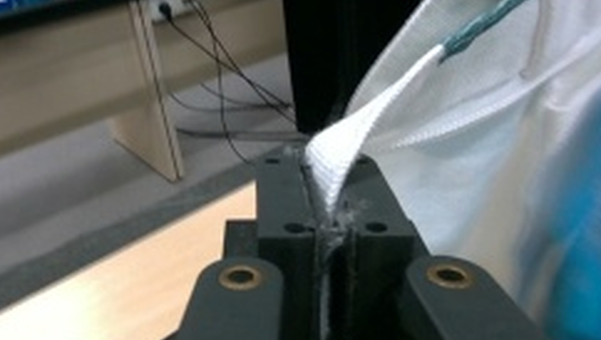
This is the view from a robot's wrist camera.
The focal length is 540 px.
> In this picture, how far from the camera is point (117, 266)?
0.558 m
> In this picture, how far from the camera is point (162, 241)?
0.590 m
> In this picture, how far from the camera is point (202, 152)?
2.225 m
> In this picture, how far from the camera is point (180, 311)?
0.497 m
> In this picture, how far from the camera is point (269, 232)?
0.080 m
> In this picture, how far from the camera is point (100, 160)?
2.235 m
